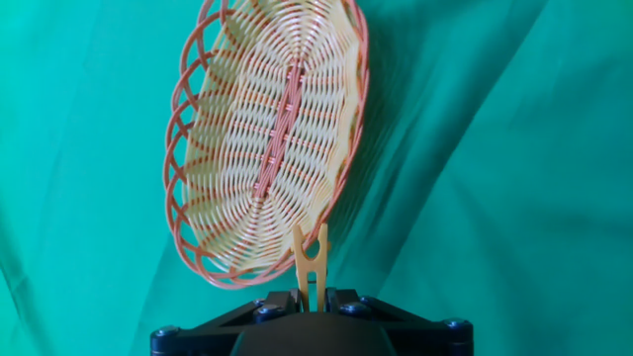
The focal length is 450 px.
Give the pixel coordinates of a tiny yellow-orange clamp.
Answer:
(308, 262)

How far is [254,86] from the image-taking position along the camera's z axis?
0.322 m

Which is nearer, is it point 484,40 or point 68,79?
point 484,40

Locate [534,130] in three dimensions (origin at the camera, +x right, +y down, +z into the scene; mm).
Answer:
(116, -24, 243)

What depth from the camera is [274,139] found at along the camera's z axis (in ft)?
1.037

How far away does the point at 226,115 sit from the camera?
333 mm

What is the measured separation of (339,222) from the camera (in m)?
0.301

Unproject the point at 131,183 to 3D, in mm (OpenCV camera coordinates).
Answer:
(-170, 8, 403)

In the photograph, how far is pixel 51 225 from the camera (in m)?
0.461

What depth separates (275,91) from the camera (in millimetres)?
315

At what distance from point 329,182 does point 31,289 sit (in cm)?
39.1

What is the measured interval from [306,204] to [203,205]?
3.29 inches

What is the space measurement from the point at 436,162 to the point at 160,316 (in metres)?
0.274

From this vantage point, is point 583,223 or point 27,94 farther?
point 27,94

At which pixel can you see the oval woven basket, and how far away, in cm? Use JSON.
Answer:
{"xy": [267, 138], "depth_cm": 31.9}

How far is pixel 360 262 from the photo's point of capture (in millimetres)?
296

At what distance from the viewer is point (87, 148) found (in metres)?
0.431

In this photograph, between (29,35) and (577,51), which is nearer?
(577,51)

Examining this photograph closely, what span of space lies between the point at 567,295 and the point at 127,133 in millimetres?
361
